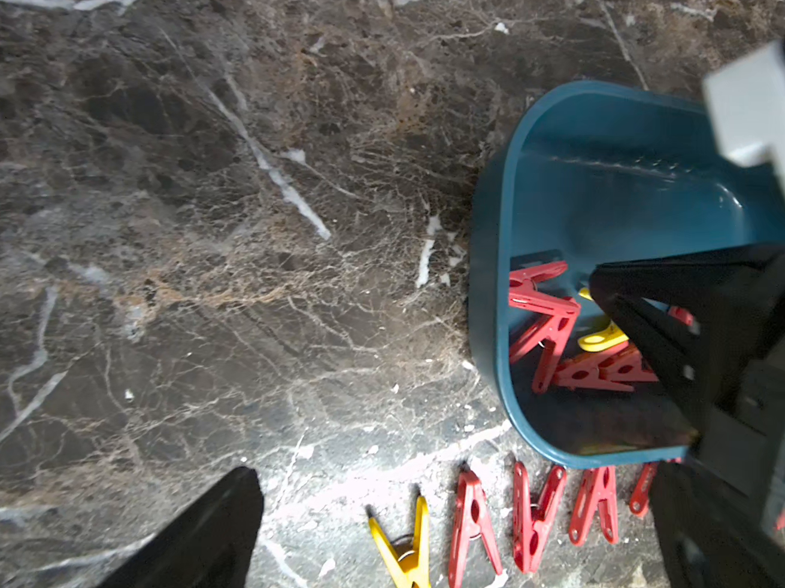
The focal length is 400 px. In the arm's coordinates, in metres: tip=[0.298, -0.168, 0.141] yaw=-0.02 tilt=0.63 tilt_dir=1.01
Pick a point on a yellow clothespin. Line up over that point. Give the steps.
Yellow clothespin: pixel (407, 566)
Spot straight below the gripper: (368, 370)
Offset right in the picture ≈ 0.020 m
Offset up in the picture ≈ -0.095 m
Picture right, in the arm's axes = (cos(yaw), sin(yaw)) = (cos(-0.02), sin(-0.02)) = (1.000, -0.020)
Picture up, in the arm's axes = (-sin(yaw), cos(yaw)) = (0.020, 1.000)
Move = offset right × picture right + offset up × picture up = 0.020 × (1.000, -0.020) + (-0.095) × (0.020, 1.000) = (0.018, -0.095) m
Target = tip + move = (0.298, -0.168) + (0.018, -0.095) = (0.316, -0.263) m
Distance to move = √(0.018² + (-0.095)²) = 0.097 m
Already lined up (within 0.02 m)? 0.097 ≥ 0.02, so no
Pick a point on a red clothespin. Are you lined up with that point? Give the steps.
Red clothespin: pixel (530, 529)
Spot straight below the gripper: (368, 370)
Offset right in the picture ≈ 0.091 m
Offset up in the picture ≈ -0.089 m
Picture right, in the arm's axes = (cos(yaw), sin(yaw)) = (cos(-0.02), sin(-0.02)) = (1.000, -0.020)
Picture up, in the arm's axes = (-sin(yaw), cos(yaw)) = (0.020, 1.000)
Move = offset right × picture right + offset up × picture up = 0.091 × (1.000, -0.020) + (-0.089) × (0.020, 1.000) = (0.089, -0.091) m
Target = tip + move = (0.298, -0.168) + (0.089, -0.091) = (0.387, -0.259) m
Distance to move = √(0.089² + (-0.091)²) = 0.127 m
Lined up (within 0.02 m)? 0.127 ≥ 0.02, so no
